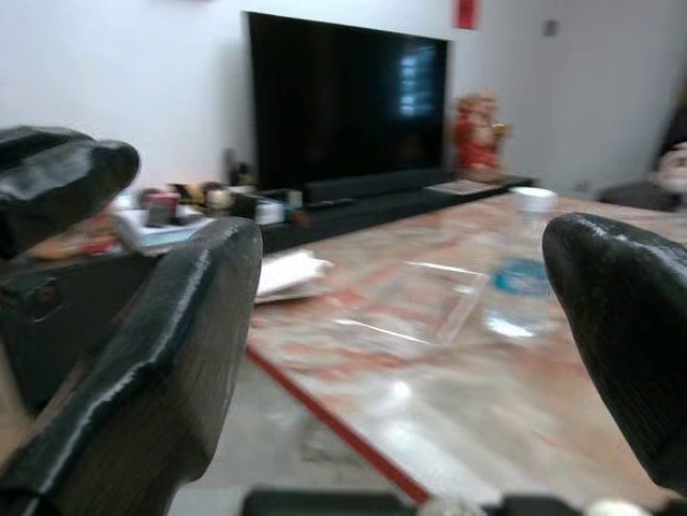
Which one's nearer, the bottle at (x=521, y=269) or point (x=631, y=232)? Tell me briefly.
Point (x=631, y=232) is closer.
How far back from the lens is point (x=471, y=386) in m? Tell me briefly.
0.338 metres from the camera.
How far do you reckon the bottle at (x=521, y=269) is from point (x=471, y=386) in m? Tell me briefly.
Roughly 0.113 metres.
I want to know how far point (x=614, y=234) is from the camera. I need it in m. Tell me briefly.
Point (x=614, y=234) sits about 0.081 metres away.
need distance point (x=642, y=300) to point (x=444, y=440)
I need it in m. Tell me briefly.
~0.245 metres
